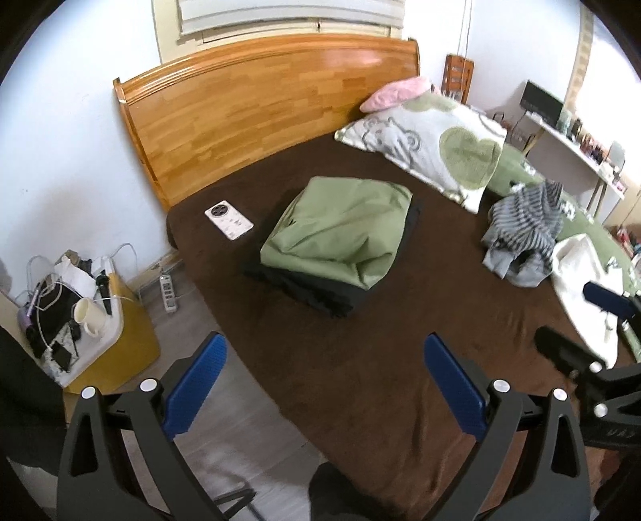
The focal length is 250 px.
pixel of the crumpled grey striped garment: column 525, row 232
the spot at column 156, row 375 depth value (centimetres): 77.7
folded black garment pixel: column 317, row 292
pixel of the brown bed: column 361, row 381
